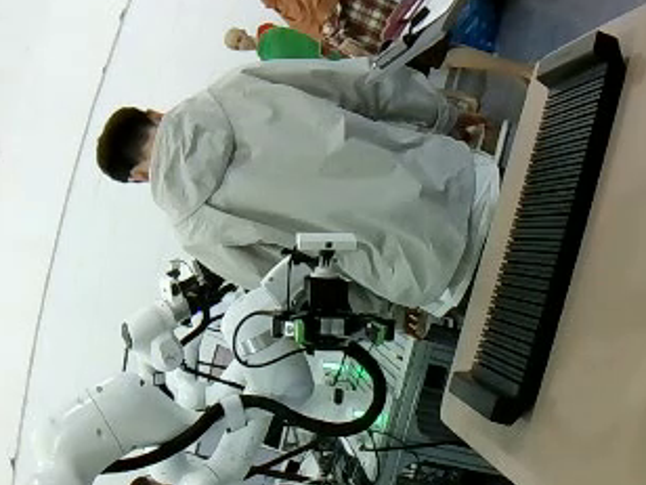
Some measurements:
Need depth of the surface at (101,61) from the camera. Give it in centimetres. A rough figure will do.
478 cm.
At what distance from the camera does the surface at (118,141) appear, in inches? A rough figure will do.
68 in.
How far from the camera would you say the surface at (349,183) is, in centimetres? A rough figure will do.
164 cm.
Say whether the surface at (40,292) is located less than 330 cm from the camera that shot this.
No.
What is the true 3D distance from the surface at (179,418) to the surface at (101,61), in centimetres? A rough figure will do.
419 cm.
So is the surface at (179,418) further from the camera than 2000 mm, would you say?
No.
